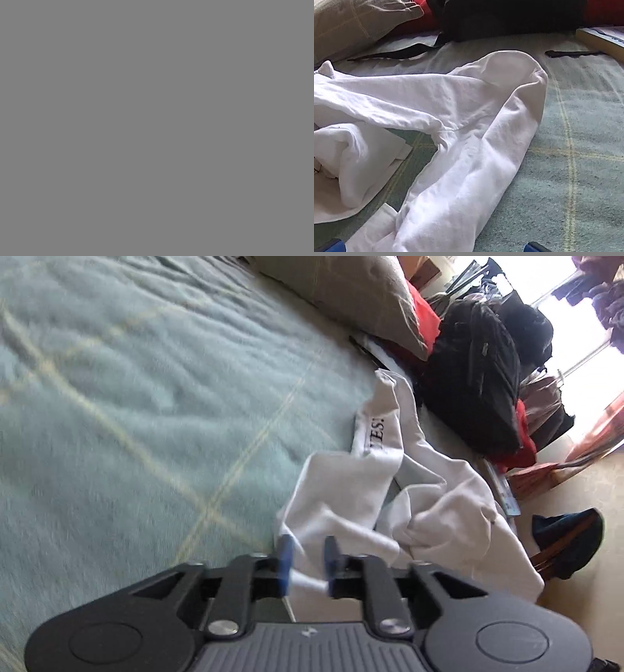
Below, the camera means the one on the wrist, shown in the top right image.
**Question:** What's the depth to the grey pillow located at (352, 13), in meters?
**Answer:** 0.627 meters

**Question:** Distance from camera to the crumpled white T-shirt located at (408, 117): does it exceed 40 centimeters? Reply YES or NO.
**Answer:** NO

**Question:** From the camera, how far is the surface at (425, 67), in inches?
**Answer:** 19.2 inches

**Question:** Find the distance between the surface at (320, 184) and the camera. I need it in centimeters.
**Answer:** 21.6 centimeters

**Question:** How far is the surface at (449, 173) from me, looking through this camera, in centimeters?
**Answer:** 22.9 centimeters

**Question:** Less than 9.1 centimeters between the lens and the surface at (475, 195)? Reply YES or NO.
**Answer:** NO

